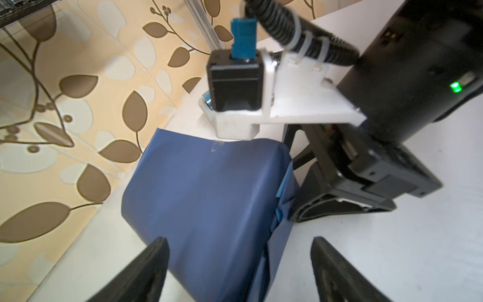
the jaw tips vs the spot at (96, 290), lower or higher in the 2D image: Higher.
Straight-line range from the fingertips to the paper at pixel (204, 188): 9.7 centimeters.
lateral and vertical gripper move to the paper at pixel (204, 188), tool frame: 3.8 centimeters left, 2.8 centimeters down.
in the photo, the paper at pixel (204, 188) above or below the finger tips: Above.
